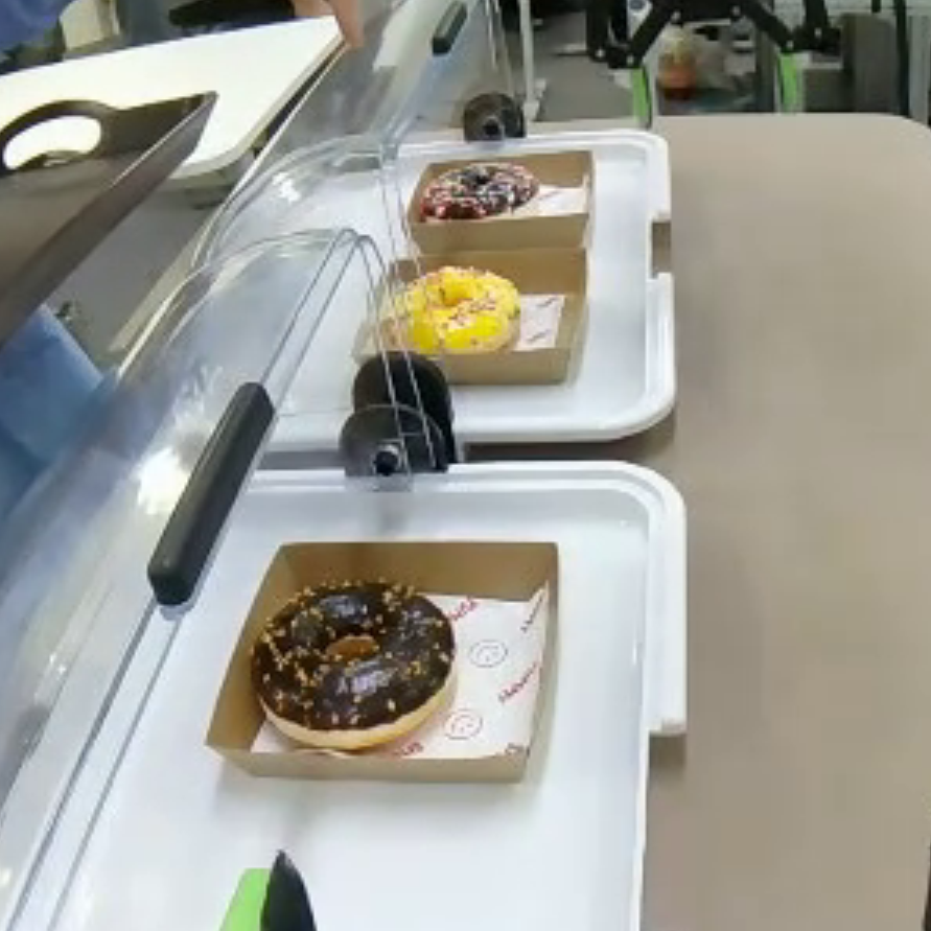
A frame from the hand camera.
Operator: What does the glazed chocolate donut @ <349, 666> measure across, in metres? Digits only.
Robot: 0.090
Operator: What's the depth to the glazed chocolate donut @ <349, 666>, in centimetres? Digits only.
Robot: 49.8
